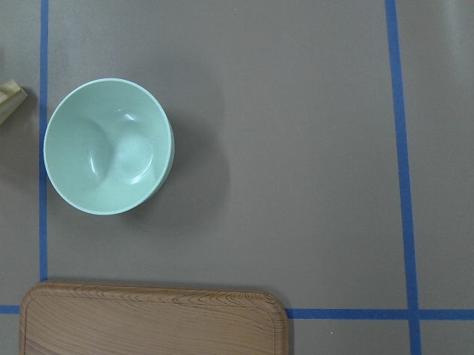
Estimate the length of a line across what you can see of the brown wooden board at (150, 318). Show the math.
Physical size ≈ 29.4 cm
Edges: (21, 318), (286, 318)
Size in pixels = 286 - 21 = 265 px
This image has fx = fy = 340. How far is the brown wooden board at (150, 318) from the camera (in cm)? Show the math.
Distance from the camera = focal length · physical size / size in pixels = 340 · 29.4 / 265 = 37.7 cm
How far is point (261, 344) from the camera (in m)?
0.34
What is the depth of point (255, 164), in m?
0.37
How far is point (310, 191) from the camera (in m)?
0.36
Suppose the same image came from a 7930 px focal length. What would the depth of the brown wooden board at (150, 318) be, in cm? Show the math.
Distance from the camera = focal length · physical size / size in pixels = 7930 · 29.4 / 265 = 879.8 cm
